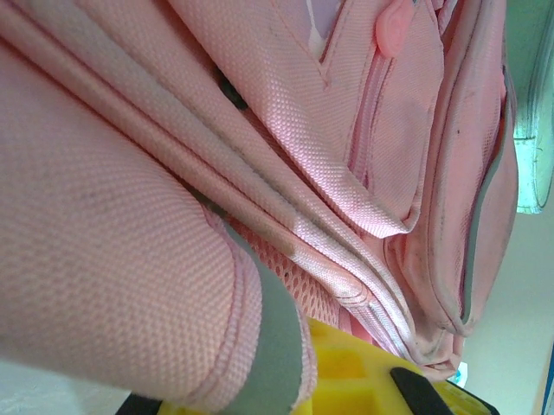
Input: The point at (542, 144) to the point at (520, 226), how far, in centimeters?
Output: 35.2 cm
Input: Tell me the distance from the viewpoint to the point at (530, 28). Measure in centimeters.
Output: 39.2 cm
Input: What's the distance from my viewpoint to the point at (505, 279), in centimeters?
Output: 68.5 cm
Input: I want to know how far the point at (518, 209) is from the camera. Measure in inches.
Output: 19.8 in
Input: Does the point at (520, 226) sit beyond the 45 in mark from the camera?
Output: no
